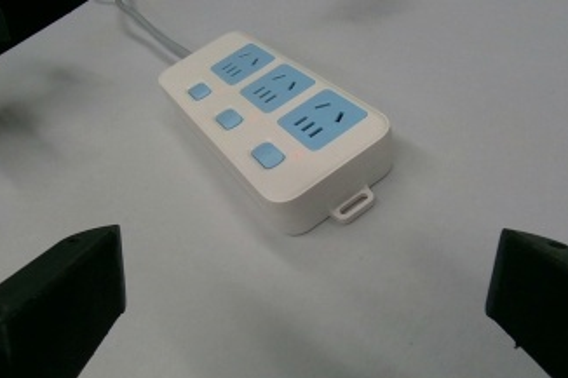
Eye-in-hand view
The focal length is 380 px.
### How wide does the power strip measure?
3 in

